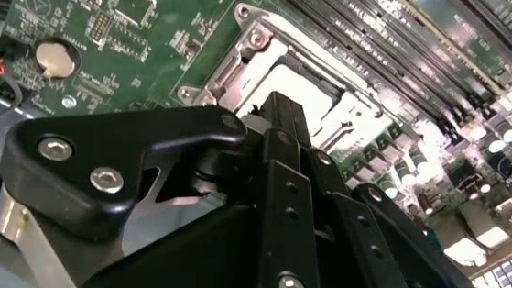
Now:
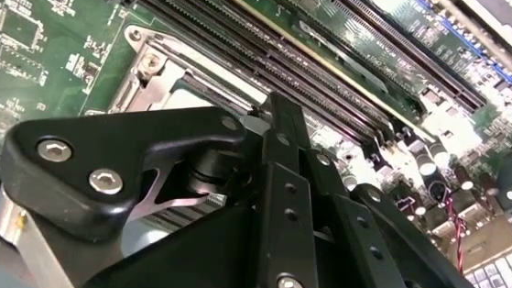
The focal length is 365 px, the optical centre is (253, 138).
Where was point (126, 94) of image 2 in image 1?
[228, 69]
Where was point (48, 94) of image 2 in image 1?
[146, 70]
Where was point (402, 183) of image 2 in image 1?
[467, 162]
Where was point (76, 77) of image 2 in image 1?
[177, 53]
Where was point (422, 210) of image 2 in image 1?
[487, 187]
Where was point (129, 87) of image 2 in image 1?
[232, 63]
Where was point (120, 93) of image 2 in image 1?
[220, 68]
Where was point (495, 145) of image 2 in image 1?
out of view
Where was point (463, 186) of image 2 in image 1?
out of view
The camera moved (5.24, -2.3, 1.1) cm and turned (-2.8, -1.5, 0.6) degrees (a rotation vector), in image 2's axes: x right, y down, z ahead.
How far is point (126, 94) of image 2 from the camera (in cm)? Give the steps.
Same point in image 1: (228, 69)
Lens distortion: small
Corrected for the turn = (228, 69) rotated by (2.8, 1.5, -0.6) degrees = (237, 51)
Disparity in x = 237 - 126 = 111 px
Pixels from centre = 237 - 253 = -16 px
Depth = (focal length * move right - pixels from centre * move ahead) / disparity = (365 * 5.24 - (-16) * 1.1) / 111 = (1912.6 - (-17.6)) / 111 = 1930.2 / 111 = 17.4 cm
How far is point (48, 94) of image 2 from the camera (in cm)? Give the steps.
Same point in image 1: (146, 70)
Lens distortion: small
Corrected for the turn = (146, 70) rotated by (2.8, 1.5, -0.6) degrees = (154, 53)
Disparity in x = 154 - 48 = 106 px
Pixels from centre = 154 - 253 = -99 px
Depth = (focal length * move right - pixels from centre * move ahead) / disparity = (365 * 5.24 - (-99) * 1.1) / 106 = (1912.6 - (-108.9)) / 106 = 2021.5 / 106 = 19.1 cm
